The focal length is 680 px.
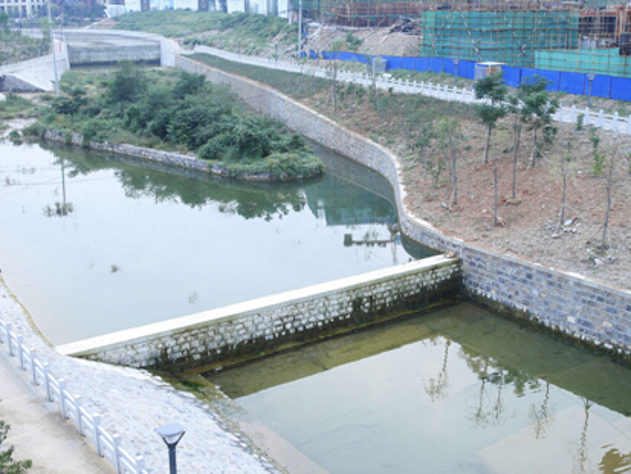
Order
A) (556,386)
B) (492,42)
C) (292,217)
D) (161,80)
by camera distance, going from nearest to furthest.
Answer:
(556,386) < (292,217) < (492,42) < (161,80)

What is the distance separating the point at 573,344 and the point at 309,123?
2552 centimetres

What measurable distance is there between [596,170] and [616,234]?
13.4 ft

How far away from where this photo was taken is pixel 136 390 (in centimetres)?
1320

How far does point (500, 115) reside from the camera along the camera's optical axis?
80.4ft

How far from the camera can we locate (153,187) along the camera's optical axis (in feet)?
103

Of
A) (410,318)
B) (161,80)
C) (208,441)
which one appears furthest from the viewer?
(161,80)

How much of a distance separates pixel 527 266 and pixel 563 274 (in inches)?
41.5

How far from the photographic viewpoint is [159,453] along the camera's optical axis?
11.1 metres

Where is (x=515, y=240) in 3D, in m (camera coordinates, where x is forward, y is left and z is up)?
(20.08, -5.66, -0.09)

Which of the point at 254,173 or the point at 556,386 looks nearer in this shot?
the point at 556,386

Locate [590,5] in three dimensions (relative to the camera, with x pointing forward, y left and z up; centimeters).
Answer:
(5013, -1952, 1654)

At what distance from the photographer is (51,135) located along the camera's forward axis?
133 ft

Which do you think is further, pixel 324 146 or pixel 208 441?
pixel 324 146

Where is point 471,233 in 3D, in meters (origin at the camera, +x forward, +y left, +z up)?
(21.23, -4.69, 0.13)

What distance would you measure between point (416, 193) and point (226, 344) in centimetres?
1214

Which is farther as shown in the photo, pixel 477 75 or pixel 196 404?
pixel 477 75

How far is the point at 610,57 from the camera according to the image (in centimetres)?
3435

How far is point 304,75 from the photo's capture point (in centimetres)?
4450

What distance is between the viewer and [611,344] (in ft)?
54.8

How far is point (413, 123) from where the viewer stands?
3191 centimetres

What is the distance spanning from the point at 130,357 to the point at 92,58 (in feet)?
212

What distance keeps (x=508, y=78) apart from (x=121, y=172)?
63.4ft
